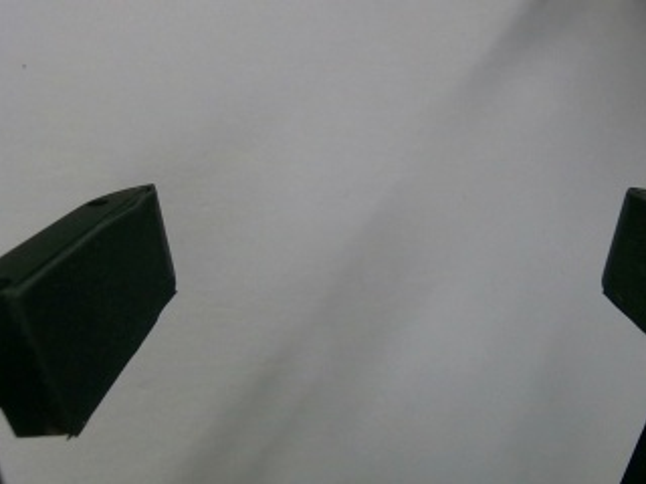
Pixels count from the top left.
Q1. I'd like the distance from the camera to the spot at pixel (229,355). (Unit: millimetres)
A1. approx. 160 millimetres

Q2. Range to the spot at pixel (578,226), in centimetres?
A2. approx. 18.7 centimetres

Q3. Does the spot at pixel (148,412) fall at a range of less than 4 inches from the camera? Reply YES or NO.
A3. NO

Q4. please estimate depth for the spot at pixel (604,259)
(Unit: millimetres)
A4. approx. 181 millimetres

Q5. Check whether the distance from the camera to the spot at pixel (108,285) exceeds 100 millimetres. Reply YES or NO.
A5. NO

